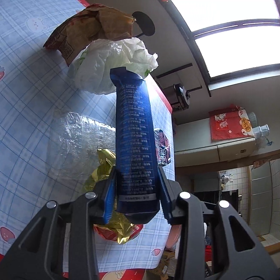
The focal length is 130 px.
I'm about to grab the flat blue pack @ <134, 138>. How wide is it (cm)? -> 3.5 centimeters
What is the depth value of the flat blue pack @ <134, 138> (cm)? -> 11.4 centimeters
